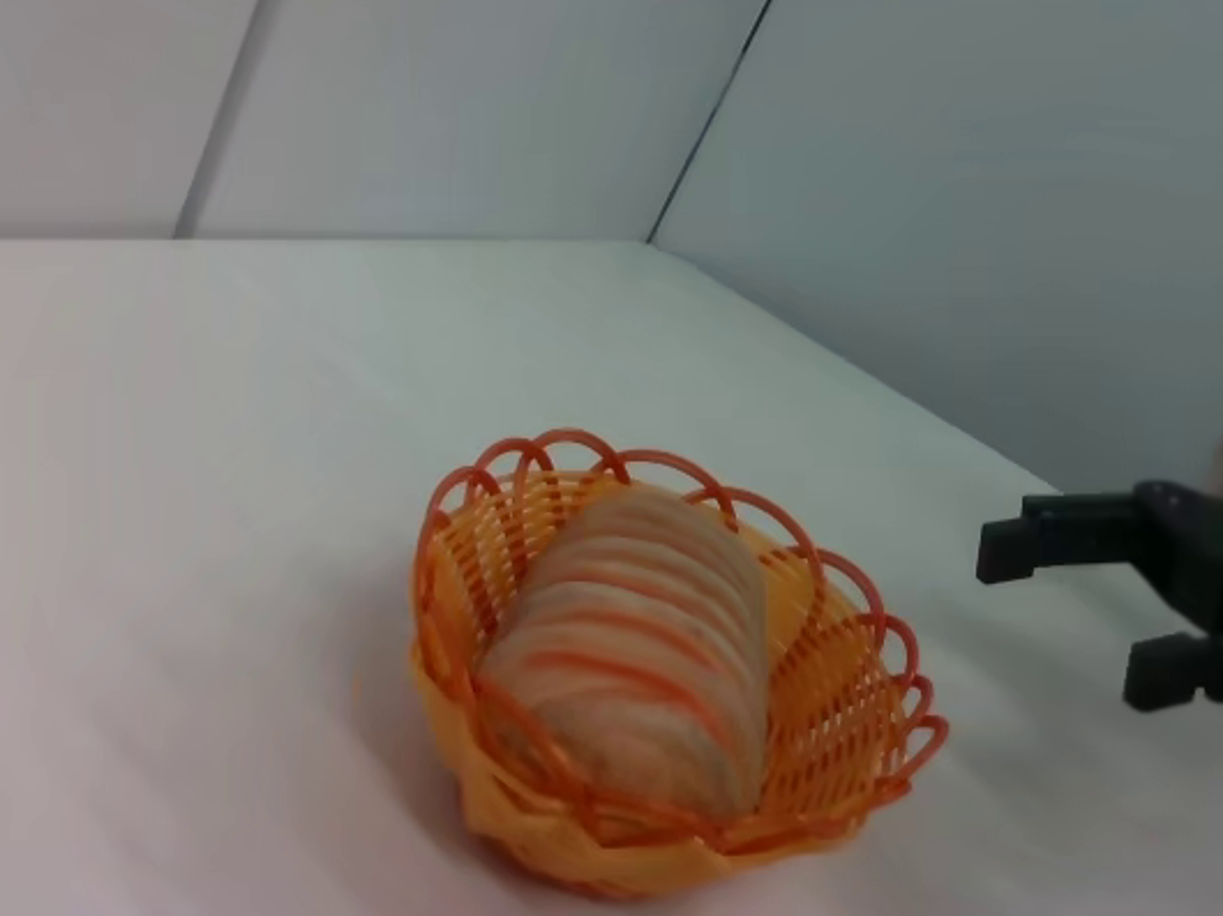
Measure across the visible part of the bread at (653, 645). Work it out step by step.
Real size ≈ 6.6 cm
Edges: (513, 606), (766, 678)
Apparent size = √((766 - 513)² + (678 - 606)²) = 263 px
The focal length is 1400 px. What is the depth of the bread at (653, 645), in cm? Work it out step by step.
Distance = focal length × real size / apparent size = 1400 × 6.6 / 263 = 35.1 cm
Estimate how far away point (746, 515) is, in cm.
55.3
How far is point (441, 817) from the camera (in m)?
0.313
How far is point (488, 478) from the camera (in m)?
0.369
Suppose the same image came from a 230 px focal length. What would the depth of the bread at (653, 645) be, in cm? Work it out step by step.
Distance = focal length × real size / apparent size = 230 × 6.6 / 263 = 5.8 cm
